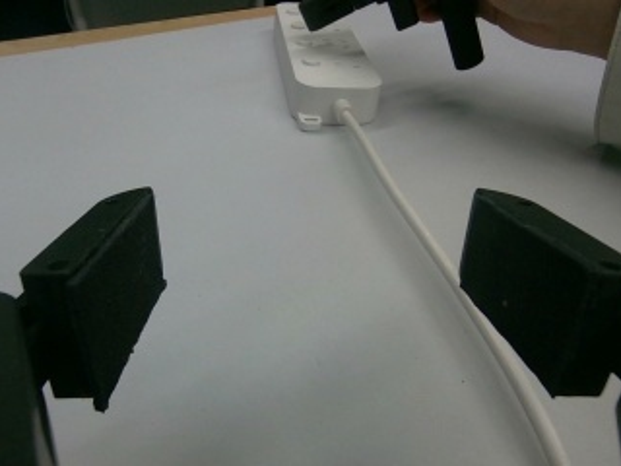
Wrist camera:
Operator: Checking: how far is the spot at pixel [315, 218] from my camera right now?
Robot: 25.5 centimeters
Operator: Checking: how far is the spot at pixel [392, 49] from my camera right now?
Robot: 47.8 centimeters
Operator: Checking: how far is the spot at pixel [191, 402] from my camera right now?
Robot: 16.5 centimeters
Operator: Checking: how far is the spot at pixel [231, 121] from my camera right now?
Robot: 32.8 centimeters
Operator: Checking: how far is the spot at pixel [220, 377] from my camera right now?
Robot: 17.5 centimeters
Operator: Checking: how far is the spot at pixel [476, 369] from my camera right now?
Robot: 19.1 centimeters
Operator: I'd like the distance from the camera to the spot at pixel [559, 18].
Robot: 30.1 centimeters
